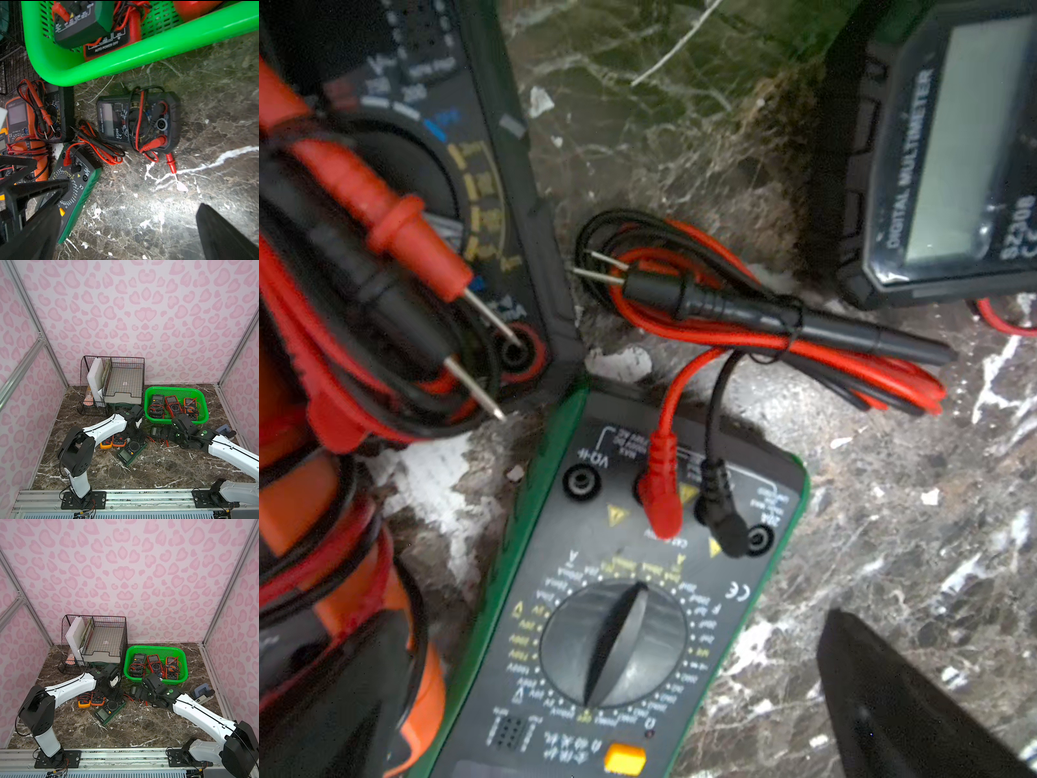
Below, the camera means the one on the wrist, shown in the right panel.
- Could you estimate how far the green multimeter located at 611,607 is from the camera, in metres? Just the number.
= 0.125
- What's the distance between the green multimeter located at 611,607 and the point at 379,263, in metres? Just the number.
= 0.102
- What is the distance between the camera and the point at 759,118, in metres? Just the number.
= 0.122
- Taking depth into account, what's the distance between the point at 961,170 and the point at 534,189, in metres? Just the number.
= 0.092
- camera to the point at 961,170 distance pls
In metres, please. Just the number.
= 0.101
- Report the depth value at the point at 1032,36. In metres, please. Just the number.
= 0.092
- Which is closer to the camera if you compare the point at 887,91 and the point at 379,263?
= point at 379,263
